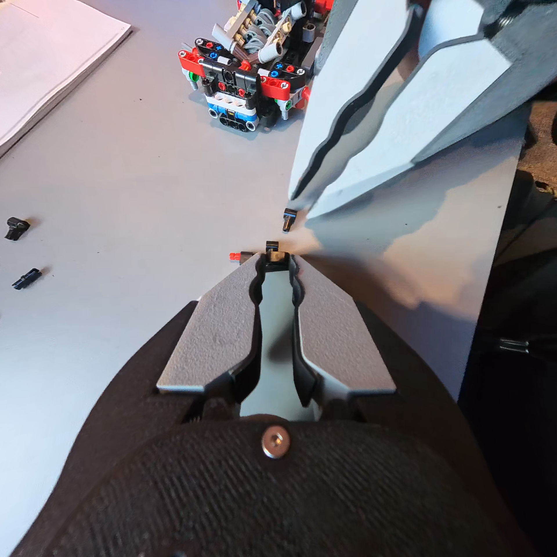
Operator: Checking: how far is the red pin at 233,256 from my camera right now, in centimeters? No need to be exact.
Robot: 15
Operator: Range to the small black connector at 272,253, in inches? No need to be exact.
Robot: 6
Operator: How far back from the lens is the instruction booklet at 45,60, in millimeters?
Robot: 204
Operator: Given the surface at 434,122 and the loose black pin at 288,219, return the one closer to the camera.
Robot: surface at 434,122
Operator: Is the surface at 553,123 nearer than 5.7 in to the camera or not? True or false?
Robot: False
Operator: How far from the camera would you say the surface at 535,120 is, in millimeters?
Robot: 987
